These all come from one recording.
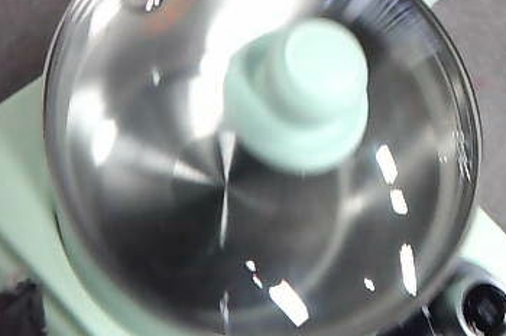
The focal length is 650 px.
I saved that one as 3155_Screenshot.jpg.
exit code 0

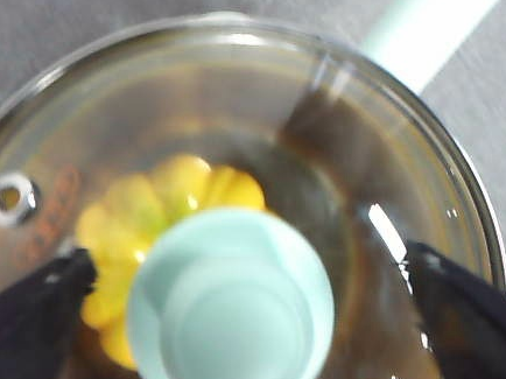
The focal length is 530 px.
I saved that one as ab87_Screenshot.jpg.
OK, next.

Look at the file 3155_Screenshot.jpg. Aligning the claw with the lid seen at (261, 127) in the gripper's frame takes 0.3 inches left and 0.2 inches up.
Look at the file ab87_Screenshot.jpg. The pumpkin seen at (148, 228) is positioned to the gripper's left.
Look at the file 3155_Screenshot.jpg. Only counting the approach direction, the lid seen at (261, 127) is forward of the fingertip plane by 3.3 inches.
